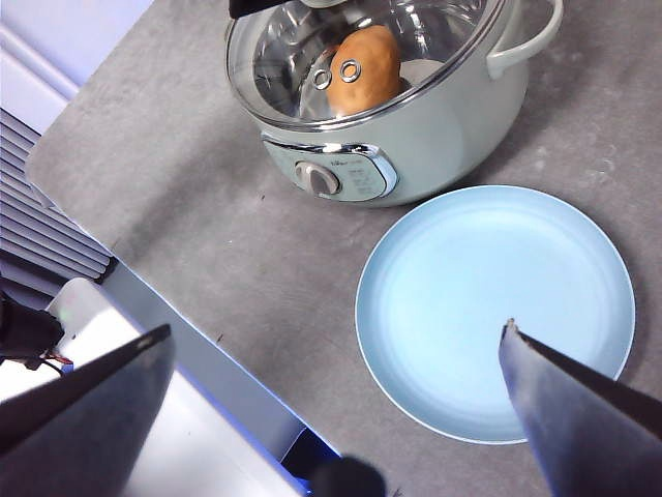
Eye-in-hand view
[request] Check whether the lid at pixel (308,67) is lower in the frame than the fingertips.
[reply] No.
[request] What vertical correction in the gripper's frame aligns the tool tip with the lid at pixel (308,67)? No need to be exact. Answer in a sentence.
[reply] The TCP, moving up or down in the gripper's own frame to center on the lid at pixel (308,67), needs to go 7 cm up.
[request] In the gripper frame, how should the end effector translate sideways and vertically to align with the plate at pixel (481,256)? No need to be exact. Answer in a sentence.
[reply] The gripper should go 12 cm right and 8 cm down.
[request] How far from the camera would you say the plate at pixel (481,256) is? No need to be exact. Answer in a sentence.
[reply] I'd say 39 cm.
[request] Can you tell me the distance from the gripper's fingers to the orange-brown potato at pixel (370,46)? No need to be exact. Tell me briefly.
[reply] Something like 33 cm.
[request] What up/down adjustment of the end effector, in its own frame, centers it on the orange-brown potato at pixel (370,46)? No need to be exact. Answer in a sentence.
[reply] It's 9 cm up in the gripper's frame.
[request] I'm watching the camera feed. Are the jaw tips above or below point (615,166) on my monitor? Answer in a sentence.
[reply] The jaw tips appear below point (615,166) in the image.
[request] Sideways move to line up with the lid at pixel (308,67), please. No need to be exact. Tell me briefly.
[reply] Maybe 3 cm left.
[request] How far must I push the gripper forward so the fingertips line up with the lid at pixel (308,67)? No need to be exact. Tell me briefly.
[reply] About 39 cm along the axis.
